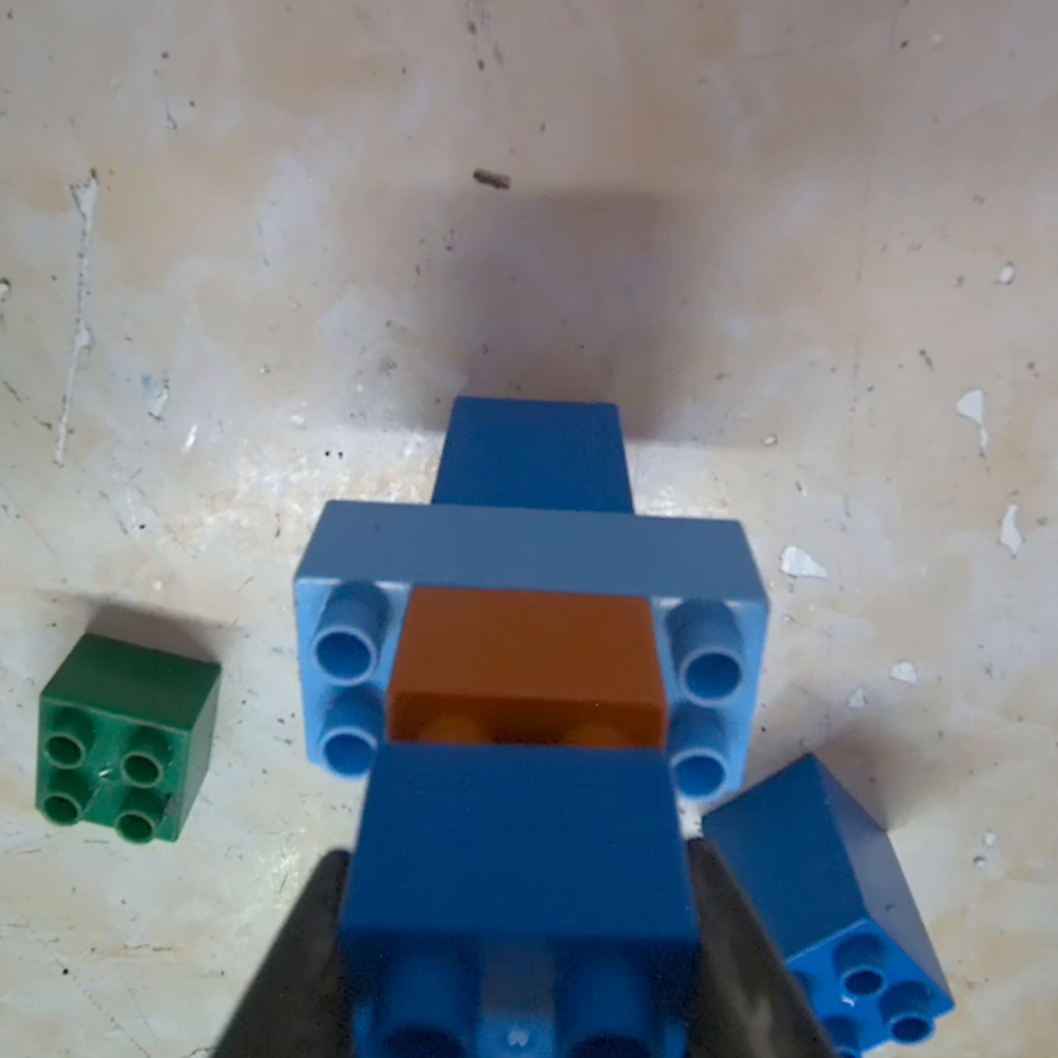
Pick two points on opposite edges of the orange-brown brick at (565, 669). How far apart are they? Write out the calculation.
Physical span ≈ 3.1 cm
Opposite edges: (393, 665), (660, 672)
Span in pixels = √((660 − 393)² + (672 − 665)²) = 267 px
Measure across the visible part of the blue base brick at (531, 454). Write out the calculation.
Physical span ≈ 3.2 cm
Opposite edges: (442, 450), (625, 459)
Span in pixels = √((625 − 442)² + (459 − 450)²) = 183 px
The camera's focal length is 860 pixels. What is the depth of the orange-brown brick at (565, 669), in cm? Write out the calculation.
Depth = focal length × physical span / span in pixels = 860 × 3.1 / 267 = 10.0 cm
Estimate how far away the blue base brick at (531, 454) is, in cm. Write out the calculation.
Depth = focal length × physical span / span in pixels = 860 × 3.2 / 183 = 15.0 cm
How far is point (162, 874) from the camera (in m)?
0.221
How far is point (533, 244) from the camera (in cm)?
15.4
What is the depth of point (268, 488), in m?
0.176
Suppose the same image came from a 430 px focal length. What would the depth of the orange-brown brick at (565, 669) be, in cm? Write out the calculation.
Depth = focal length × physical span / span in pixels = 430 × 3.1 / 267 = 5.0 cm
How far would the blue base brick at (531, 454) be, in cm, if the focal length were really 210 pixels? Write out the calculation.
Depth = focal length × physical span / span in pixels = 210 × 3.2 / 183 = 3.7 cm
